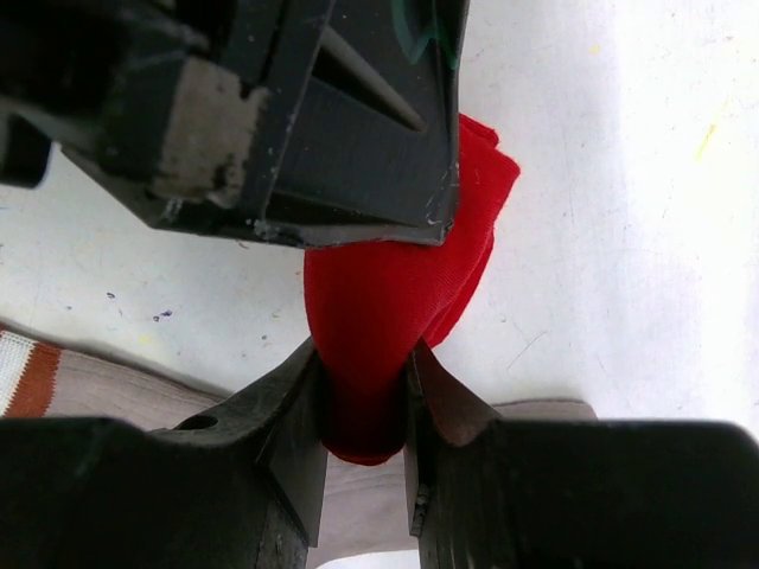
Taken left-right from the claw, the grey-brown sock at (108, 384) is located 8.5 centimetres left.
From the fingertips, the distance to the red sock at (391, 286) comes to 4.3 centimetres.
